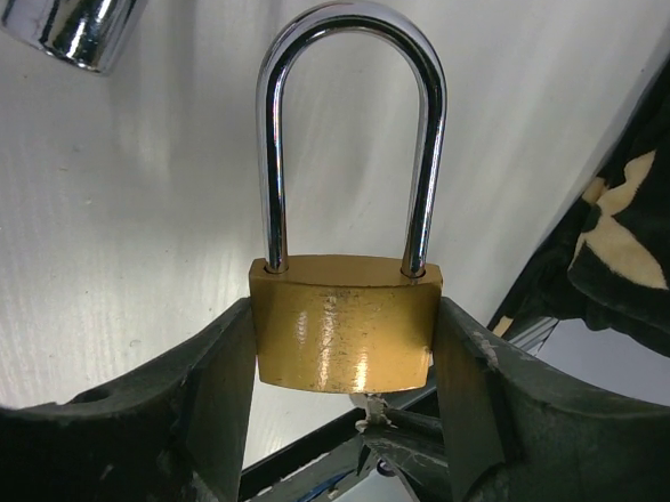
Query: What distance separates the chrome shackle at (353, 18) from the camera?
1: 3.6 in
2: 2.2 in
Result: 1
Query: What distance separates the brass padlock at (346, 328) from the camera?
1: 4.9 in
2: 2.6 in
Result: 1
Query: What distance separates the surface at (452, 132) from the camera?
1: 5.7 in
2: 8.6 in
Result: 2
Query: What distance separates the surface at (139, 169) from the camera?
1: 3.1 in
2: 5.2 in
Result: 2
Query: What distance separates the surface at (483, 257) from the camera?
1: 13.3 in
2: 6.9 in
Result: 1
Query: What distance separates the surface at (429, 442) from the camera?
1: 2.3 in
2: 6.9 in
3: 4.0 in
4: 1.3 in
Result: 2
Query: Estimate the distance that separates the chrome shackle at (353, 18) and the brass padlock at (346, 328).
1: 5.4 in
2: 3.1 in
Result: 2
